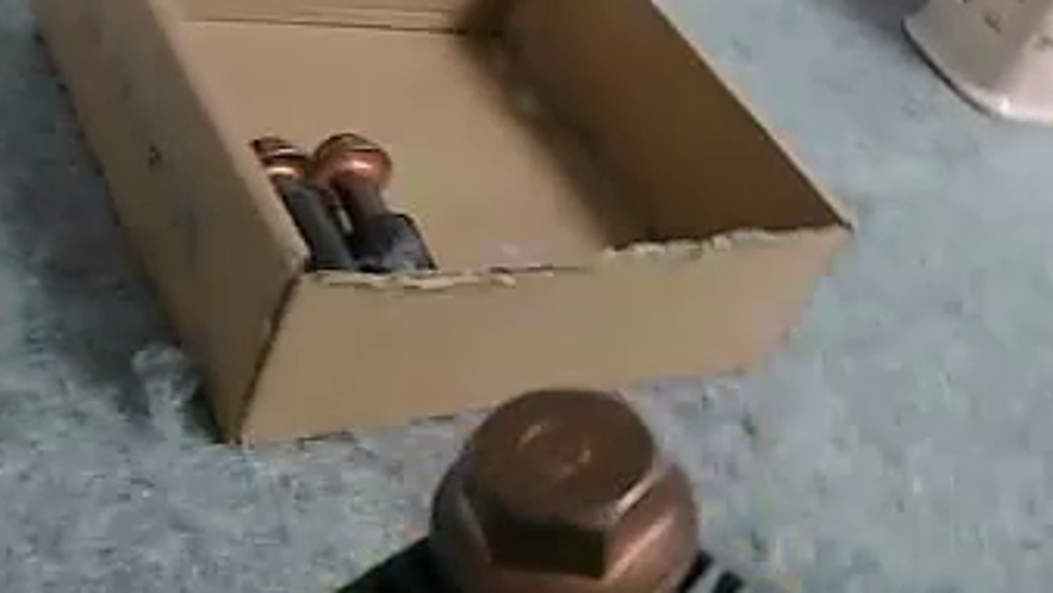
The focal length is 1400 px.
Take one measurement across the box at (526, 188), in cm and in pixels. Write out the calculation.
True size ≈ 18.3 cm
Opposite edges: (84, 129), (845, 231)
Size in the image = √((845 − 84)² + (231 − 129)²) = 768 px
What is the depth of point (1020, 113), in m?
0.578
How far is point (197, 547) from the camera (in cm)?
26.2
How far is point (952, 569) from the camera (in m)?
0.347
